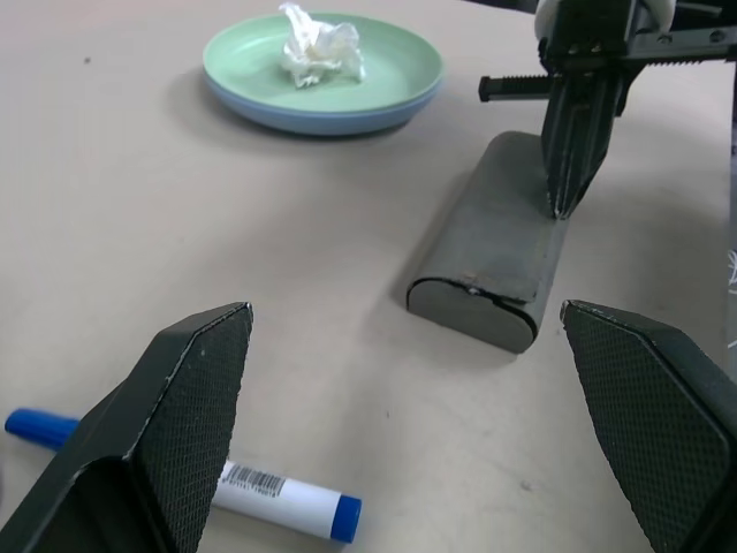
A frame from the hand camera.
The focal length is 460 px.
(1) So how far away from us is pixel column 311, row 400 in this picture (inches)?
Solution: around 7.0 in
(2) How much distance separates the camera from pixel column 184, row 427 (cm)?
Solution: around 6.7 cm
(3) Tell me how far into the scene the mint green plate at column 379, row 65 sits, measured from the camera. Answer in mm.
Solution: around 373 mm
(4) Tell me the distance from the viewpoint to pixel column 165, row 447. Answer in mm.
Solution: around 62 mm
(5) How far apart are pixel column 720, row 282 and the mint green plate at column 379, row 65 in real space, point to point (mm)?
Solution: around 287 mm
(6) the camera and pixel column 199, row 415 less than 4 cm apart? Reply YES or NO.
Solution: NO
